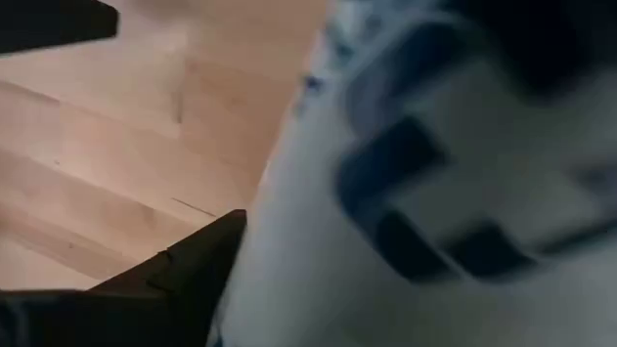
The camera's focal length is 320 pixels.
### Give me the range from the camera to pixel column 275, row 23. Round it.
roughly 5 inches

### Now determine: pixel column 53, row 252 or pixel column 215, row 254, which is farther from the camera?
pixel column 53, row 252

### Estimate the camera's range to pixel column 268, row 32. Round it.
roughly 5 inches

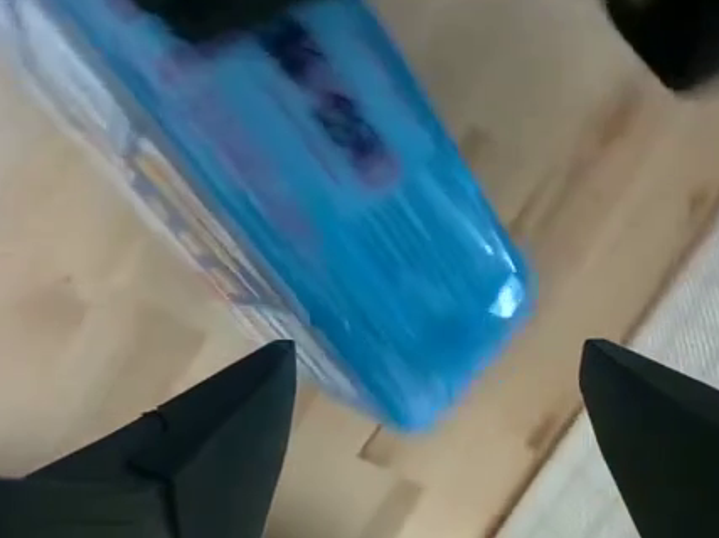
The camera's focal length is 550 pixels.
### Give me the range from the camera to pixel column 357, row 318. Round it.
roughly 4 inches

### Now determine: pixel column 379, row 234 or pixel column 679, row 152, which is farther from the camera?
pixel column 679, row 152

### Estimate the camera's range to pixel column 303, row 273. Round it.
roughly 4 inches

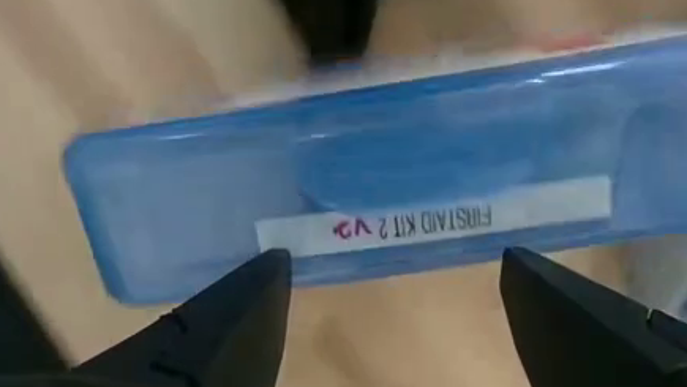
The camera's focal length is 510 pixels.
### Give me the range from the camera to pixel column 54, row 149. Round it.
roughly 10 inches

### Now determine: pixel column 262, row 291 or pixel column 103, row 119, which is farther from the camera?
pixel column 103, row 119

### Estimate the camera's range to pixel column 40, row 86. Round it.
roughly 10 inches

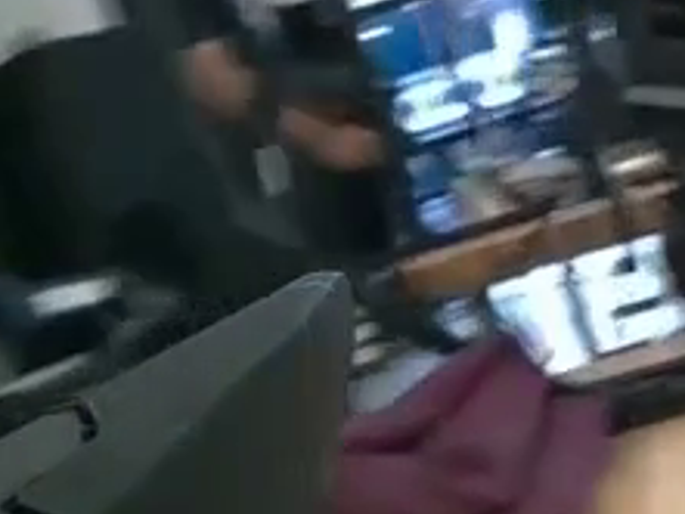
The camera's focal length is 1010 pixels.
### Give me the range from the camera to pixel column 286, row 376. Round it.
roughly 4 inches

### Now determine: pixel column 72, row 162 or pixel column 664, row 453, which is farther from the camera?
pixel column 72, row 162

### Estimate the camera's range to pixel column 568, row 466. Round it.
roughly 26 inches

